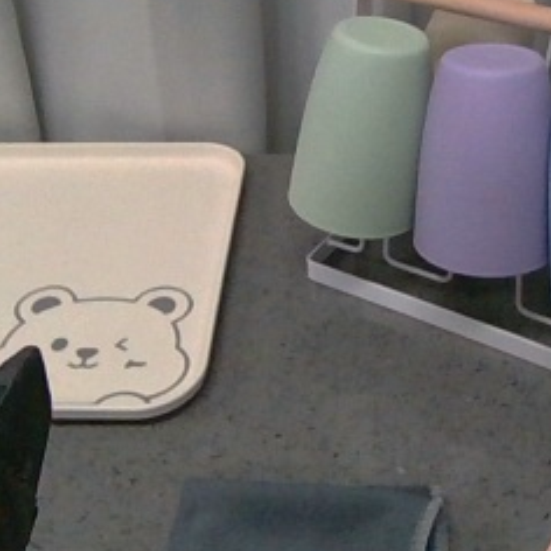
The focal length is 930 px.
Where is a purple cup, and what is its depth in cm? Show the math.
Pixel: (486, 129)
Endpoints: (479, 276), (490, 45)
Apparent span = √((490 − 479)² + (276 − 45)²) = 231 px
True span ≈ 11.8 cm
Distance = focal length × true span / apparent span = 930 × 11.8 / 231 = 47.5 cm
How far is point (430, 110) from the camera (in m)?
0.481
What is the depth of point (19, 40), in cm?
68.9
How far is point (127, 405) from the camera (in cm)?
48.0
